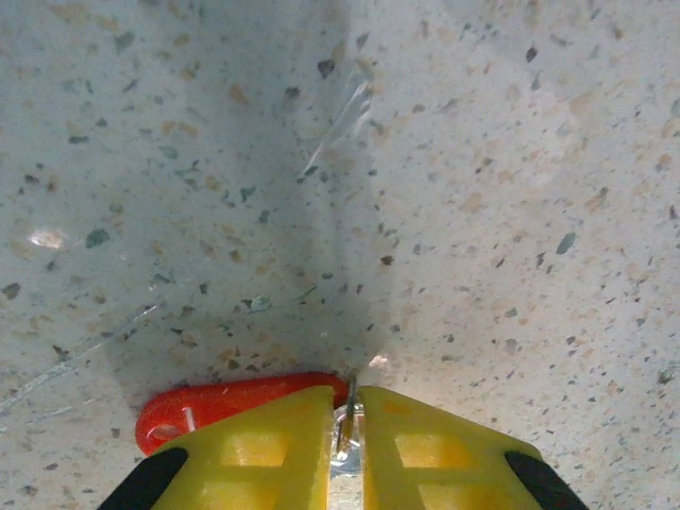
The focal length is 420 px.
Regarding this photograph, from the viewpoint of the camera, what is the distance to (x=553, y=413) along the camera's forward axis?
11.7cm

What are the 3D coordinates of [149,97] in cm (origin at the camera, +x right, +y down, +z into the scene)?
(-3.0, -2.5, 6.5)

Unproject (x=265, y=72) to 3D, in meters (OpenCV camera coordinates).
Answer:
(-0.012, -0.029, 0.066)

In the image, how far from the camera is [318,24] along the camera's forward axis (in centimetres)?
6.4

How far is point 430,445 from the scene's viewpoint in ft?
0.23

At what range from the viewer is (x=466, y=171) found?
8.0cm

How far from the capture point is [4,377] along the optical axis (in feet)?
0.27

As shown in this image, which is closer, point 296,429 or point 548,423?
point 296,429

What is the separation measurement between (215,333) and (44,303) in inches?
1.24

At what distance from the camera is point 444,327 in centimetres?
9.6

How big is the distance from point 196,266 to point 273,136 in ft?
0.09

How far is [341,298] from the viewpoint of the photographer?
87 millimetres

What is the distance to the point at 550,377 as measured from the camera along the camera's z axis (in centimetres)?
11.0

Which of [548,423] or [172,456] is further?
[548,423]

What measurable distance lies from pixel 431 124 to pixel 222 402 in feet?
0.23

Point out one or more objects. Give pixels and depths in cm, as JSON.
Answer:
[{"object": "red-headed key", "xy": [228, 402], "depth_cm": 9.0}]

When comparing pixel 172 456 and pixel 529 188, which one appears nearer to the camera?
pixel 172 456

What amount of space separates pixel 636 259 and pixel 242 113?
0.311ft
